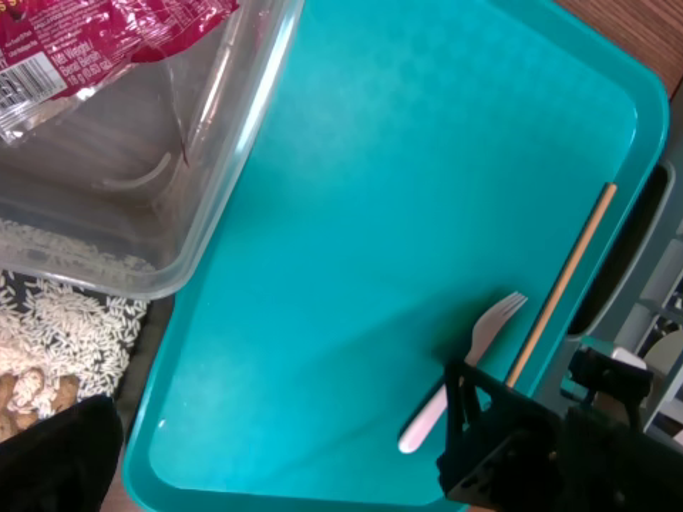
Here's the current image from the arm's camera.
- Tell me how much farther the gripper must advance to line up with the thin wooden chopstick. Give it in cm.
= 27.8
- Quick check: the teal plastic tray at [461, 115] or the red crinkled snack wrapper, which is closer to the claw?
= red crinkled snack wrapper
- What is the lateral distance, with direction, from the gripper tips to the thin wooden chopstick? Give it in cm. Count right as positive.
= 21.0
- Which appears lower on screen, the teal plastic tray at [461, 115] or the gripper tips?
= the gripper tips
